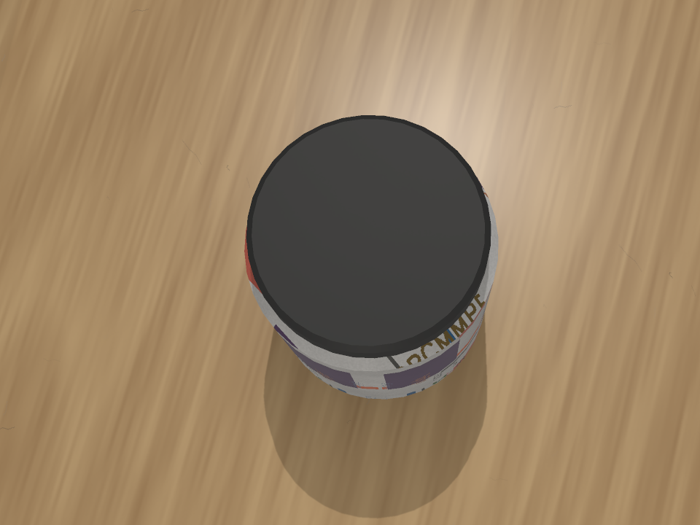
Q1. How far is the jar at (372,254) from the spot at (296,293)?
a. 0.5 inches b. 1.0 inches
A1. b.

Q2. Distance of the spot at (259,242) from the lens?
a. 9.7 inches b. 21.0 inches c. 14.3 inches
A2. c.

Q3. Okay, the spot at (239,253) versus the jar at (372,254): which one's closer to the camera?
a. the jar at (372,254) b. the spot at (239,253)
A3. a.

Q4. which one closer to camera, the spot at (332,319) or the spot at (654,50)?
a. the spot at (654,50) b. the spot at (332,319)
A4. b.

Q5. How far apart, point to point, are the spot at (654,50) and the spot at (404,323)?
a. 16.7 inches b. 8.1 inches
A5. b.

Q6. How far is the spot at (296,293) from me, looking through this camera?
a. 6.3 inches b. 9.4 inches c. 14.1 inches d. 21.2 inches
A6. c.

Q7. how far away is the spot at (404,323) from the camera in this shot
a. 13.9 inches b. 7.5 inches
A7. a.

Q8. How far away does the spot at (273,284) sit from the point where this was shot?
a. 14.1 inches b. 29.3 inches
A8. a.

